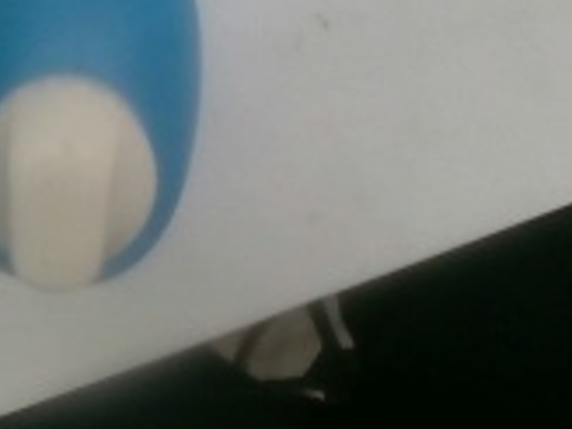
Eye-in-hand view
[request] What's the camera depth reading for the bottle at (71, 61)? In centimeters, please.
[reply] around 13.2 centimeters
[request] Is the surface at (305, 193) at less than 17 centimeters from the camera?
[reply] no
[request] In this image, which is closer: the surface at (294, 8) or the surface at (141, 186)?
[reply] the surface at (141, 186)
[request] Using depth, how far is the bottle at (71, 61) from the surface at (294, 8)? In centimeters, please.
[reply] around 19.5 centimeters
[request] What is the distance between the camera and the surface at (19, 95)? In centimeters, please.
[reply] around 12.5 centimeters
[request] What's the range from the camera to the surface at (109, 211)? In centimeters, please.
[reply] around 12.5 centimeters
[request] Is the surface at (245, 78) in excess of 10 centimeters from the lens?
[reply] yes
